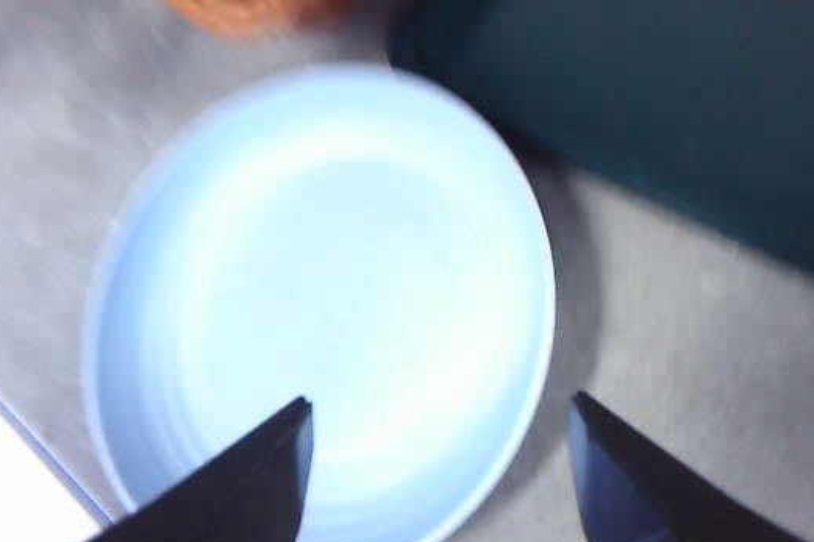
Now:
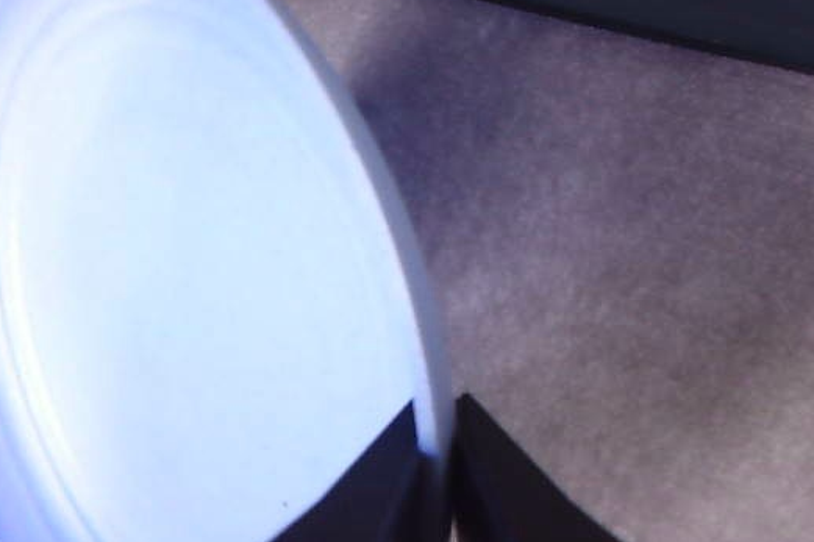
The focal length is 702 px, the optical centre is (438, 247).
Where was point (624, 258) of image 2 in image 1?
hidden
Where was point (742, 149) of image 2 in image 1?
[805, 377]
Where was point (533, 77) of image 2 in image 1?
[589, 246]
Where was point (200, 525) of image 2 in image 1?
out of view
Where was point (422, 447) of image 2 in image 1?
on the gripper
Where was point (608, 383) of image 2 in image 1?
out of view
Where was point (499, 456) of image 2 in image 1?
on the gripper
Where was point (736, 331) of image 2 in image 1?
out of view
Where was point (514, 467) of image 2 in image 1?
on the gripper
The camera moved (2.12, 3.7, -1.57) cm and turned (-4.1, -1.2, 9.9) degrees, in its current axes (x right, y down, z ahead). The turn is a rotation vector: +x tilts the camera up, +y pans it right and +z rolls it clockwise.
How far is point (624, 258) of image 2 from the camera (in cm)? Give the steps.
Same point in image 1: hidden, so can't triangulate
Estimated depth ≈ 24.7 cm
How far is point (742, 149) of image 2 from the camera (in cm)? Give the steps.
Same point in image 1: (805, 377)
Lens distortion: small
Corrected for the turn = (805, 377) rotated by (4.1, 1.2, -9.9) degrees = (834, 261)
Parallax in y = 261 - 149 = 112 px
Pixels from centre = 261 - 247 = 14 px
Depth = (focal length × move down - pixels from centre × move ahead) / parallax = (702 × 3.7 - 14 × (-1.57)) / 112 = (2597.4 - (-21.98)) / 112 = 2619.38 / 112 = 23.4 cm
